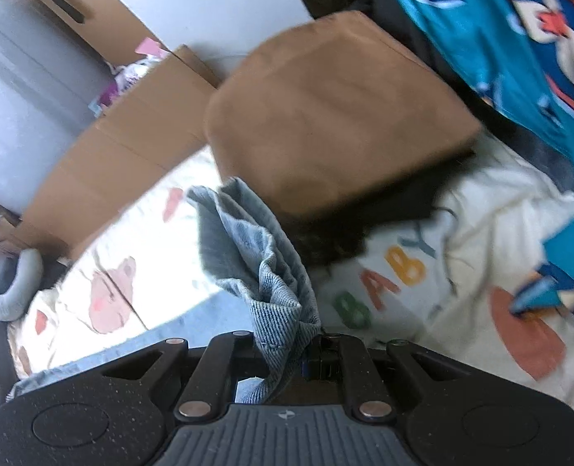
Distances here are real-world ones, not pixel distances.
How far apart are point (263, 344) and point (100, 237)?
0.74m

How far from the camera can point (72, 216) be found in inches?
27.41

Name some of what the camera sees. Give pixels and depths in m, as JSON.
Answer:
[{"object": "brown cushion", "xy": [332, 111], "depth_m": 0.314}]

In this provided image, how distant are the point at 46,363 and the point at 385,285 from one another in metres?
0.82

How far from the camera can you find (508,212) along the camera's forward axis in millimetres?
247

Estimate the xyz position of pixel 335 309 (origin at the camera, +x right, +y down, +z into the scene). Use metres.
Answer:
(0.049, 0.077, 0.303)

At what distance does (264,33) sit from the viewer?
469 millimetres

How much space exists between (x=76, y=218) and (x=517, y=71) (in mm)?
963

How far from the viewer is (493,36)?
0.22m

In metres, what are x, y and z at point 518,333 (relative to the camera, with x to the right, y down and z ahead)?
(0.203, 0.085, 0.202)

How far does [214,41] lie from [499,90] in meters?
0.45

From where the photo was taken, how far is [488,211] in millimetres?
263

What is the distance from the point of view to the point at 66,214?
0.69m

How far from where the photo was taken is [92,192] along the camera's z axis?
2.122 ft

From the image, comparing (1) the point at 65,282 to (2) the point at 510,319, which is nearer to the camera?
(2) the point at 510,319

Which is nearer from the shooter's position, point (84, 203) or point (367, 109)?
point (367, 109)

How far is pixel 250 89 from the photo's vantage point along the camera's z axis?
37.2 cm

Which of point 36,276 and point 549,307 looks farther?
point 36,276
